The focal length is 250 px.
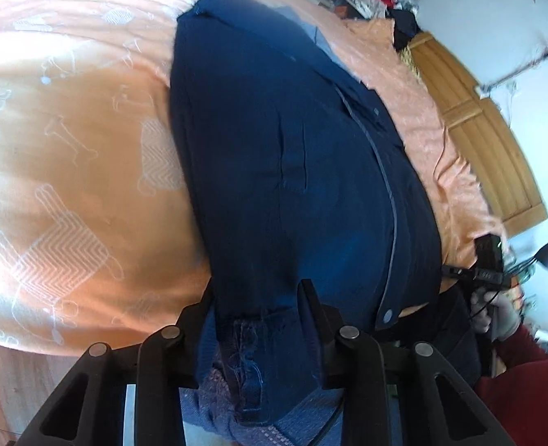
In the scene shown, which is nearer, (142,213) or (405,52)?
(142,213)

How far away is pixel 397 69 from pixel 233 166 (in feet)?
4.276

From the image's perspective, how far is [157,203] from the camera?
9.5 cm

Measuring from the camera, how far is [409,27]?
1.200 m

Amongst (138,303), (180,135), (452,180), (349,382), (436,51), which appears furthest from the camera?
(436,51)

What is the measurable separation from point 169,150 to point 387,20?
1786 mm

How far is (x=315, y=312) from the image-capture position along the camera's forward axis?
0.292 ft

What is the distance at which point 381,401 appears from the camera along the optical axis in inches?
1.81

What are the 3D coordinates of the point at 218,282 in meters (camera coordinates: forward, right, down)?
(0.101, -0.023, 0.024)

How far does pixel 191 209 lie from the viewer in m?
0.108

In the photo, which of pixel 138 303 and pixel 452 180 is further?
pixel 452 180

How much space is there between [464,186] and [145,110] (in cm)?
105.7

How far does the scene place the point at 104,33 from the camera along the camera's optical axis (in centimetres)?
9.9

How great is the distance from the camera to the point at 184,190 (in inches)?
4.23

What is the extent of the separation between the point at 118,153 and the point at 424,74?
5.886ft

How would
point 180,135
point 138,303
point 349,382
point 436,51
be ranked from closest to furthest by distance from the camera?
point 349,382 < point 138,303 < point 180,135 < point 436,51

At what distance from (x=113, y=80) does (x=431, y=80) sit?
1741 mm

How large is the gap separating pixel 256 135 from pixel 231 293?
95mm

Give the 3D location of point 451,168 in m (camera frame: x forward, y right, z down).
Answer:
(0.789, 0.692, -0.209)

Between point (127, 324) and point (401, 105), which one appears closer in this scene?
point (127, 324)

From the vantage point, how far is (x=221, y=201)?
116mm

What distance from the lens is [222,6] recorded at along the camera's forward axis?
20.6 cm

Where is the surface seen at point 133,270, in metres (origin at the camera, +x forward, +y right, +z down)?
(0.080, -0.050, 0.017)
